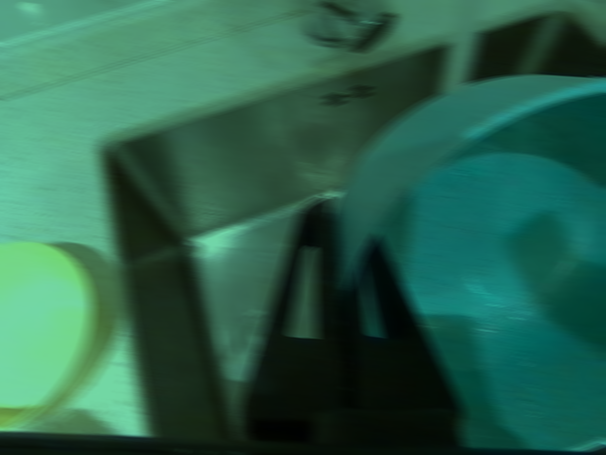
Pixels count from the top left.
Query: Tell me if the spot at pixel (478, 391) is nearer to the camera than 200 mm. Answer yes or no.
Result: yes
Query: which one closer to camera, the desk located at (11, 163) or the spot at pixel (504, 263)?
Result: the spot at pixel (504, 263)
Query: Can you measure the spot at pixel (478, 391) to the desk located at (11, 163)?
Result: 413 mm
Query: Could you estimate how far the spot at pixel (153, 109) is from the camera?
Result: 399 mm
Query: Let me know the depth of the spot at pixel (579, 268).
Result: 154 mm
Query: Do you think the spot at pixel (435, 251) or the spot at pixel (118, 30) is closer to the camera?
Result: the spot at pixel (435, 251)
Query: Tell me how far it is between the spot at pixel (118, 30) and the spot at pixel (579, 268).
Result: 443 mm
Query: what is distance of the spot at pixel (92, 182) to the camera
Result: 355 mm
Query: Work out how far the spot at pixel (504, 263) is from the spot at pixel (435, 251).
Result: 29 mm
